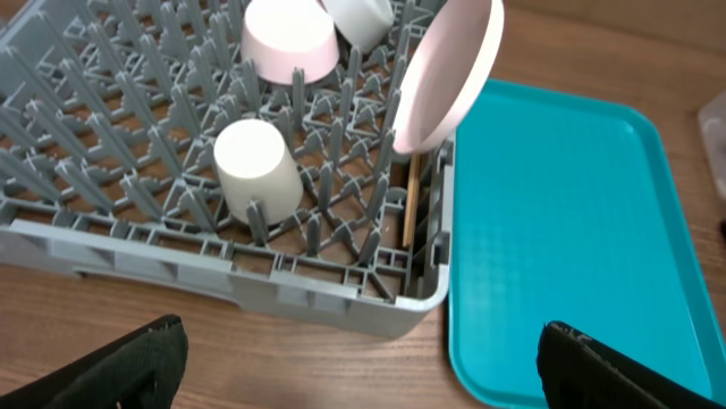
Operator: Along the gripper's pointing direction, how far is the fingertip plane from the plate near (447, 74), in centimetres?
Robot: Around 35.1 cm to go.
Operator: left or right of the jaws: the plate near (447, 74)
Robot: Looks like right.
